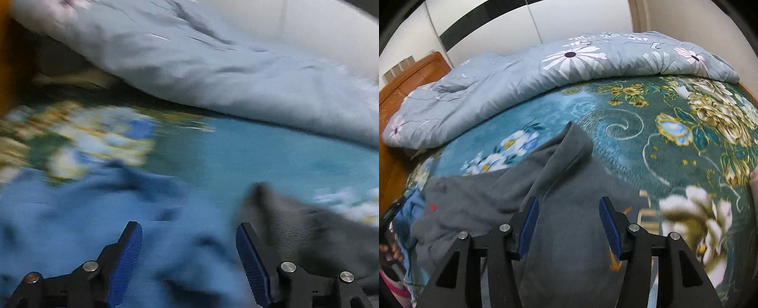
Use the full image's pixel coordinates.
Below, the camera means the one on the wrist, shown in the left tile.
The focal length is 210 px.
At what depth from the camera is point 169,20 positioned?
0.48 metres

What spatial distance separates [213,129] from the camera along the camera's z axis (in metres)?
0.36

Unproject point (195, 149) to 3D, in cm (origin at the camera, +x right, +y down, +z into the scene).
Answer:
(0.9, -0.7, 32.0)

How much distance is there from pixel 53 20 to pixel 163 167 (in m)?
0.38

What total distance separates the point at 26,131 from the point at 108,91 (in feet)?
0.69

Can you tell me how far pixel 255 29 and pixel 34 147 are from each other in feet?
5.04

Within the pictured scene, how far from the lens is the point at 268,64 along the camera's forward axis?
1.586ft

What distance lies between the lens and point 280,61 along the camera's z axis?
0.52m

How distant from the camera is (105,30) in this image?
0.33 m

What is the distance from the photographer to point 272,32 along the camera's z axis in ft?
4.17

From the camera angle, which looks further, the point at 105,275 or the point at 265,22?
the point at 265,22

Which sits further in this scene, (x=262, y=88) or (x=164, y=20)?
(x=164, y=20)

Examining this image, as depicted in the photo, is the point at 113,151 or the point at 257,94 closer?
the point at 113,151

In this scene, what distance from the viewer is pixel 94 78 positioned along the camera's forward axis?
43.6 centimetres

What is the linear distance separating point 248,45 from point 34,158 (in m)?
0.68

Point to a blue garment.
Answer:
(88, 224)

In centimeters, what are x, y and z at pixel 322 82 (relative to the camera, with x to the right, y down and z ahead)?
(35.9, -19.9, 46.3)

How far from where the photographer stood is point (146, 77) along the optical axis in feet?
1.22
